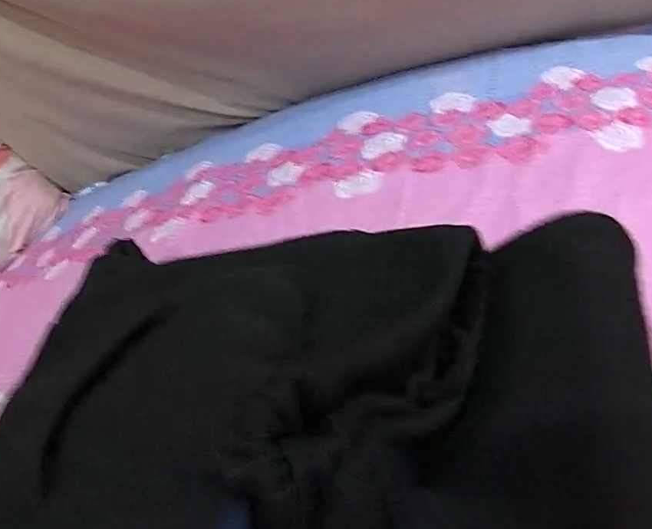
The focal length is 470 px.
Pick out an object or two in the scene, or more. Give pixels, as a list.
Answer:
- pants (182, 374)

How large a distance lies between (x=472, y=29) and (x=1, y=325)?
616 mm

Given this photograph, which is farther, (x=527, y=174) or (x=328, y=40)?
(x=328, y=40)

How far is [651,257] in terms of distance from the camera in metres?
0.201

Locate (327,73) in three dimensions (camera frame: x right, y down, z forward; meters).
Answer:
(0.002, -0.207, 0.483)

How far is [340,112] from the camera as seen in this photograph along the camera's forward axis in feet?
1.551

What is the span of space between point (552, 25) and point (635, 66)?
9.5cm

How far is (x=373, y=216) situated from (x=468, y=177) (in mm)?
72

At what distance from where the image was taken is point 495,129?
1.130ft

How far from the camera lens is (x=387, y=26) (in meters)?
0.410

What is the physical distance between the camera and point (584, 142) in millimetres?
291

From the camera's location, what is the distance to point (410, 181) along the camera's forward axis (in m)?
0.338

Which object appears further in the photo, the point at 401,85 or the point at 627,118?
the point at 401,85

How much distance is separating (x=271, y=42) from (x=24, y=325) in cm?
39.8

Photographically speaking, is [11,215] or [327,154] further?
[11,215]

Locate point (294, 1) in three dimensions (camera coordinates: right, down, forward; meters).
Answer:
(-0.028, -0.247, 0.392)

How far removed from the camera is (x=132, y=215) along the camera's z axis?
519 millimetres

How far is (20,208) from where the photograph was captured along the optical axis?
0.652 m
